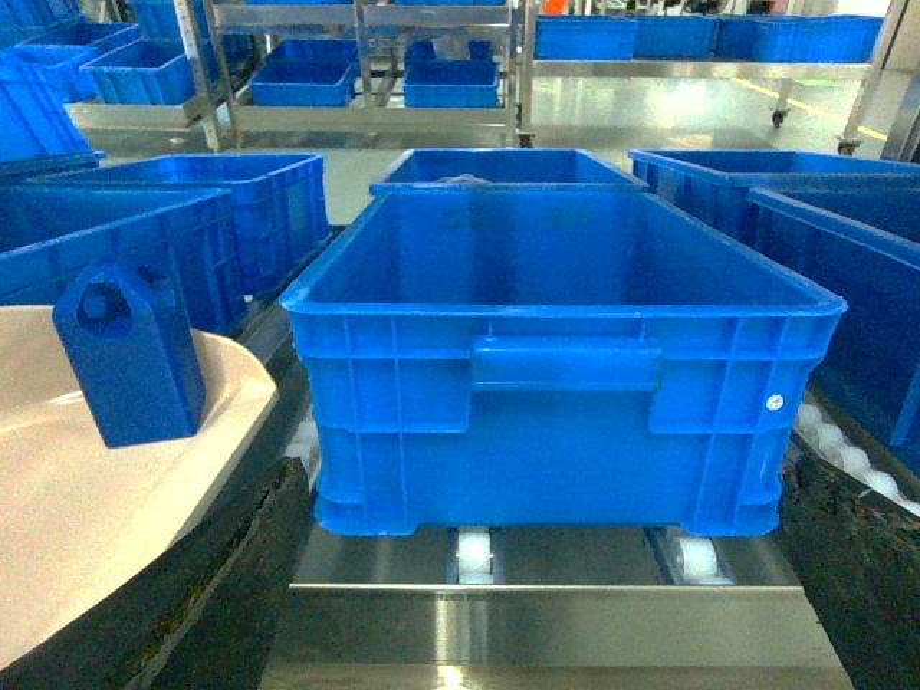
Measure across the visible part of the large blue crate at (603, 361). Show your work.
Real span ≈ 29.5 cm
Endpoints: (303, 360), (816, 363)
Span in the image = √((816 − 303)² + (363 − 360)²) = 513 px
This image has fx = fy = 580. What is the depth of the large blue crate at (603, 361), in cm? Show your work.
Depth = focal length × real span / span in the image = 580 × 29.5 / 513 = 33.4 cm
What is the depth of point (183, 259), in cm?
60.8
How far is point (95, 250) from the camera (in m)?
0.48
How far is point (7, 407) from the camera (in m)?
0.31
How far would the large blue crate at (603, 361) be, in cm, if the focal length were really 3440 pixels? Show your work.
Depth = focal length × real span / span in the image = 3440 × 29.5 / 513 = 197.8 cm
